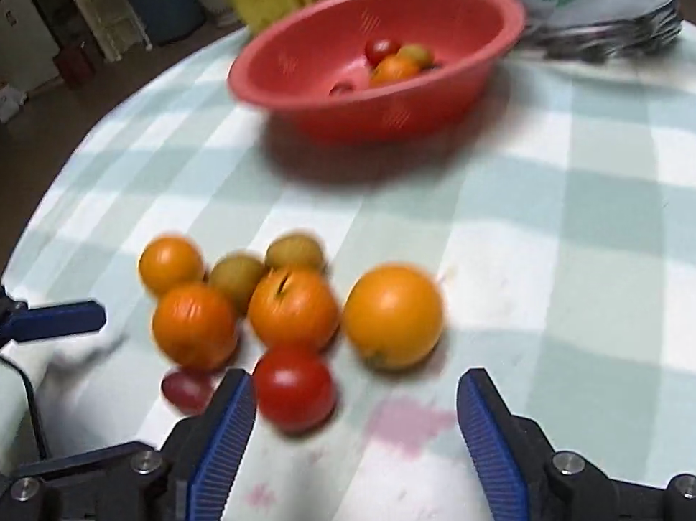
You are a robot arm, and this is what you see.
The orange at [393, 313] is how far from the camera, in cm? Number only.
15.0
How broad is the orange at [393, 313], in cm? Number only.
3.6
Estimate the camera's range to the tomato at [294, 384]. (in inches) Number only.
5.9
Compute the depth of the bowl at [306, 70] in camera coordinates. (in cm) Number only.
31.5
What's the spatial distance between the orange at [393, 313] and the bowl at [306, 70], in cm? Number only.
24.0
